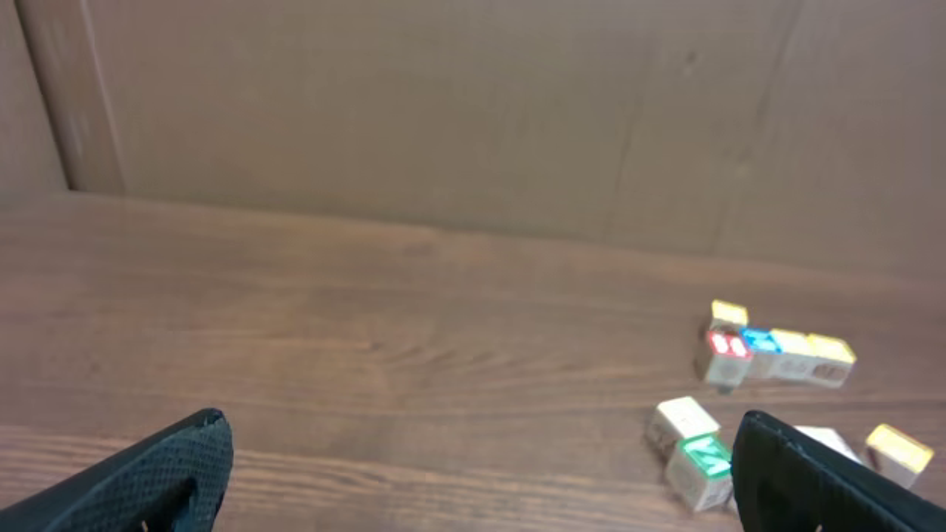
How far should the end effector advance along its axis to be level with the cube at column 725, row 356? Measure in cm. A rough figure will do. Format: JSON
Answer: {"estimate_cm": 25}
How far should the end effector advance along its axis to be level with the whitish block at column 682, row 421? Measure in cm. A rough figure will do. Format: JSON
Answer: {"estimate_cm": 17}
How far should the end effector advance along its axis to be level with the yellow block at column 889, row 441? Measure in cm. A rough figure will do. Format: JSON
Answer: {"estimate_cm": 17}
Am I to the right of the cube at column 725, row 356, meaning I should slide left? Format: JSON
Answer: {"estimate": false}
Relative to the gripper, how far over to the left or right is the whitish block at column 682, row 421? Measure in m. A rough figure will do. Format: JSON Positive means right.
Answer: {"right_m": 0.14}
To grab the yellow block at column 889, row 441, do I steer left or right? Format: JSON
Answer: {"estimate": "right"}
